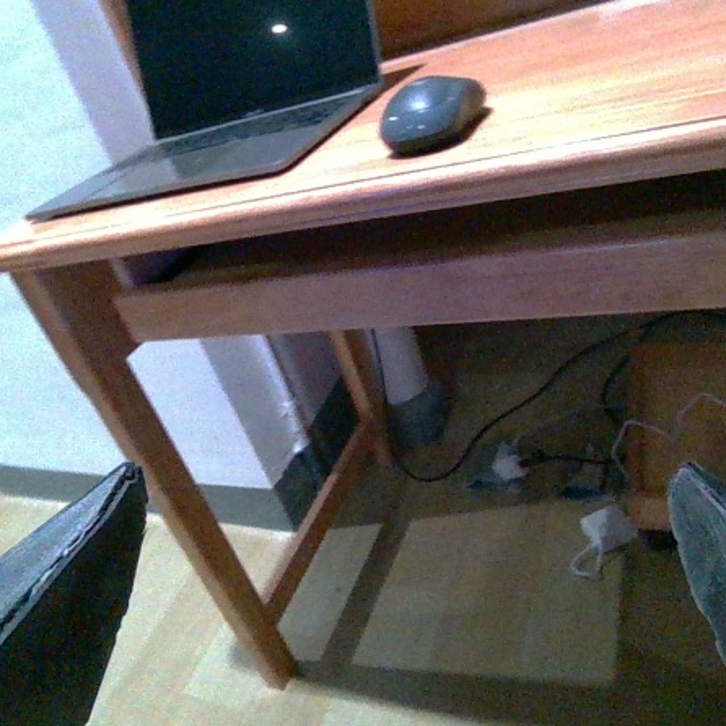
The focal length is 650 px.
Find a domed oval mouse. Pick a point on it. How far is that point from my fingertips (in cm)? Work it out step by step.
Where the fingertips would meet: pixel (403, 488), depth ≈ 10.0 cm
Domed oval mouse: pixel (432, 113), depth ≈ 38.7 cm
Ahead = object depth - fingertip depth = 38.7 - 10.0 = 28.7 cm
Right of the fingertips ≈ 4.0 cm
Down from the fingertips ≈ -16.0 cm
Straight-line distance = sqrt(ahead^2 + right^2 + down^2) = sqrt(28.7^2 + 4.0^2 + (-16.0)^2) = 33.1 cm
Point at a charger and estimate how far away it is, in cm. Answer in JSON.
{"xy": [599, 528], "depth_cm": 100.6}
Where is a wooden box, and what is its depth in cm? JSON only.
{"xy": [718, 417], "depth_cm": 99.3}
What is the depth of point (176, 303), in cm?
53.6
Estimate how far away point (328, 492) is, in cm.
120.0
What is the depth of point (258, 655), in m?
0.933
